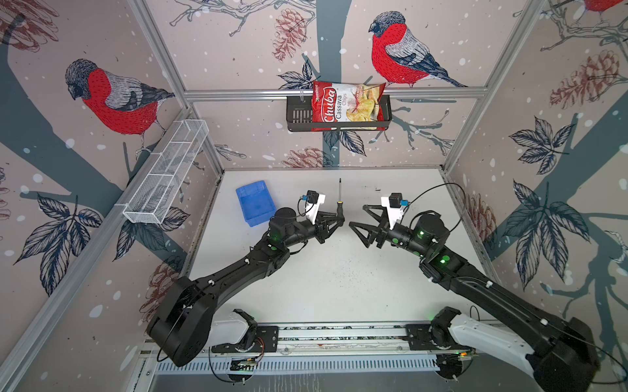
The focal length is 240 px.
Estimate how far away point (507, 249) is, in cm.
87.6
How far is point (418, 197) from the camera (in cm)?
58.5
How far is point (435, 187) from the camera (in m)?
0.556
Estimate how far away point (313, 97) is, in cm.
89.1
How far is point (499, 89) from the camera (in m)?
0.913
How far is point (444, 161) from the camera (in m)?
1.244
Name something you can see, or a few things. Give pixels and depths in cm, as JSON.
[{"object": "red cassava chips bag", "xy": [331, 102], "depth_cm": 88.8}]
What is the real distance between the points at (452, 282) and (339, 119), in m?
0.636
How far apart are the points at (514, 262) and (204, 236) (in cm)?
118.5
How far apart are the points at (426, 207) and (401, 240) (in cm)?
53.9
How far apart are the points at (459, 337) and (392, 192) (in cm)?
41.2
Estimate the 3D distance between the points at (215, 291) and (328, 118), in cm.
68.2
